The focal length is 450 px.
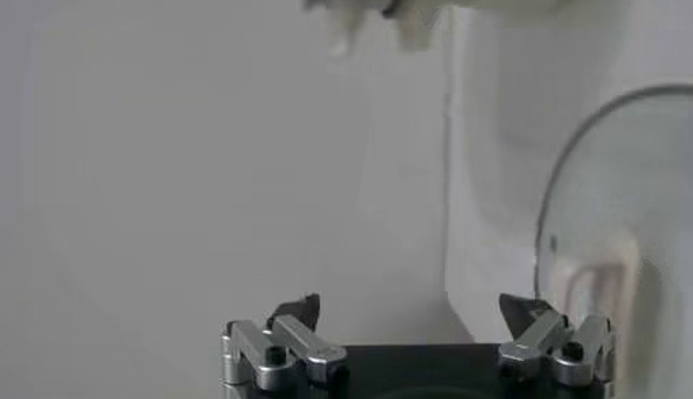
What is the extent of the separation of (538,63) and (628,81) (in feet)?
0.410

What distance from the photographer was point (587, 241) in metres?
0.341

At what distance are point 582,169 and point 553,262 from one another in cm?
9.5

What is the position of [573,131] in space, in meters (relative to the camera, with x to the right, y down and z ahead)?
(0.186, -0.056, 0.353)

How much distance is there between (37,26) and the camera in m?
0.630

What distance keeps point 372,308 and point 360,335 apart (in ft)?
0.165

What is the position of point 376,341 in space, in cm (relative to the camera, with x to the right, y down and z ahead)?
(5.1, 23.6, 74.8)

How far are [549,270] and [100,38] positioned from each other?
63.9cm

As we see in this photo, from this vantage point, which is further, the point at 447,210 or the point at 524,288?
the point at 447,210

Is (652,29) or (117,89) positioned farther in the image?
(117,89)

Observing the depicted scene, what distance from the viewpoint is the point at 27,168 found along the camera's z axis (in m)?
0.660

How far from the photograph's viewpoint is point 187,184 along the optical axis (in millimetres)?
680

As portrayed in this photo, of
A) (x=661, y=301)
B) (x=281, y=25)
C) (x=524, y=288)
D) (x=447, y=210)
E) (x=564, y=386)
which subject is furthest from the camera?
(x=447, y=210)

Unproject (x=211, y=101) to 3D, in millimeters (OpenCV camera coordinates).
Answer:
(-192, -141, 662)

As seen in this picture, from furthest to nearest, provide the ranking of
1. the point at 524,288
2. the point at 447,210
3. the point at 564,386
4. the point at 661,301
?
the point at 447,210
the point at 524,288
the point at 661,301
the point at 564,386

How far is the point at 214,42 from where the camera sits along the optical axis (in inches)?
25.51

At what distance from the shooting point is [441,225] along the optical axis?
2.384ft

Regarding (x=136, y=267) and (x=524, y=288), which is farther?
(x=136, y=267)

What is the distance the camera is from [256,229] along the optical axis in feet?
2.297

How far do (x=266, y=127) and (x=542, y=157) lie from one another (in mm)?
409

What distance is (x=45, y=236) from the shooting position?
67.8 centimetres

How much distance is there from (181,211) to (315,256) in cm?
21.0

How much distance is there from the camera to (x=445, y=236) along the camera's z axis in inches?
28.70
